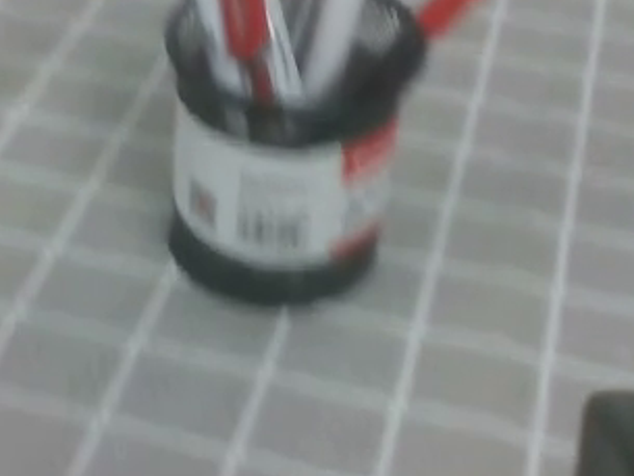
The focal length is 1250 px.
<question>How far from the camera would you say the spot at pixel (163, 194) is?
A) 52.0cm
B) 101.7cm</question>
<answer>A) 52.0cm</answer>
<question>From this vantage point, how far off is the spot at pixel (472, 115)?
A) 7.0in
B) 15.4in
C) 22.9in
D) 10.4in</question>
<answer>C) 22.9in</answer>
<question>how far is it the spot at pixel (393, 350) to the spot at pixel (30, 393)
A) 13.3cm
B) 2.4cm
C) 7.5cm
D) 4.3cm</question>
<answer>A) 13.3cm</answer>
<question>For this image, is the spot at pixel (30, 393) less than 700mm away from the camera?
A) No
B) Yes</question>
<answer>B) Yes</answer>
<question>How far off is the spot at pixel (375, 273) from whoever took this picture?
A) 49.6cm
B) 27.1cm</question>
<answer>A) 49.6cm</answer>
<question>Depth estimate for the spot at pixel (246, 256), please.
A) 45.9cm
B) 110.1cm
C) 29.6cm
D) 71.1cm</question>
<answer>A) 45.9cm</answer>
